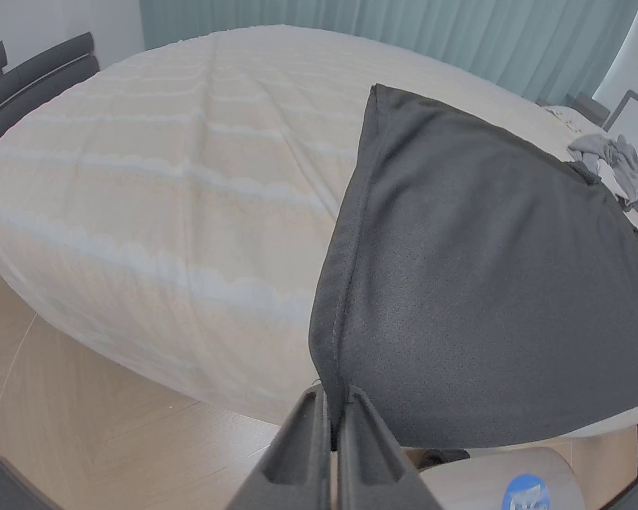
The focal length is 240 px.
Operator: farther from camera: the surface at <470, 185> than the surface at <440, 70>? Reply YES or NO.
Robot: NO.
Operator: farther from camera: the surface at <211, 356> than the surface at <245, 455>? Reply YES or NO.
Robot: NO.
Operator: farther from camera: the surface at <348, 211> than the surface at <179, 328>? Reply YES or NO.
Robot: YES.
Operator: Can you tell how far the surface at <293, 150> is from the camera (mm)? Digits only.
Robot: 193
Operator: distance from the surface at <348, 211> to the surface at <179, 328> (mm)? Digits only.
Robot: 121
